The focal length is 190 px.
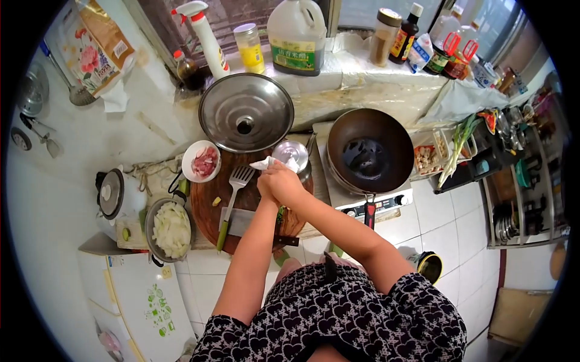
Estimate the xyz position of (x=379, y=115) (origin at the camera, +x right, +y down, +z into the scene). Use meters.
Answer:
(0.341, -0.243, 0.628)

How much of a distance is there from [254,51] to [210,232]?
59.8 centimetres

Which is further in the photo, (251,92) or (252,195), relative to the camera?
(252,195)

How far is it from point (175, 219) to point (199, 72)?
565mm

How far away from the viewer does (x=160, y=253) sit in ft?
2.034

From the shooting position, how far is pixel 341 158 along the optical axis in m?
0.667

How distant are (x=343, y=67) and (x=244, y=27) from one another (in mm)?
301

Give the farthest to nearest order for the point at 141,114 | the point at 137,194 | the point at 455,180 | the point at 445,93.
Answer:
the point at 455,180
the point at 137,194
the point at 445,93
the point at 141,114

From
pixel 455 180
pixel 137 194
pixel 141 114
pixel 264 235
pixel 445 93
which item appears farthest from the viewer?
pixel 455 180

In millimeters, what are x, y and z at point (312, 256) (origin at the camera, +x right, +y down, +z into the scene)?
(154, 555, 1241)

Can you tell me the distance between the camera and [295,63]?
41.4 cm

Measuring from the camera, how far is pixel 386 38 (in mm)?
361

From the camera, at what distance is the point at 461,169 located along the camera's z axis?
947 mm

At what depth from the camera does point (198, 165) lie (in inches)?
24.09

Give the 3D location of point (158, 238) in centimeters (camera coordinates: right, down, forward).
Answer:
(-57.1, 25.7, 62.6)

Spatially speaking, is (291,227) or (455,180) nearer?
(291,227)

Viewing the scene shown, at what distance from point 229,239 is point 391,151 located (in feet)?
2.162

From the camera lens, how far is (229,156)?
0.688 meters

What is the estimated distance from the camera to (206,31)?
0.307 meters

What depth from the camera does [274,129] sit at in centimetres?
58.9

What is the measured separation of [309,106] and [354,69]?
22.0 centimetres

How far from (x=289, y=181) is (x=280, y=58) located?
1.060ft
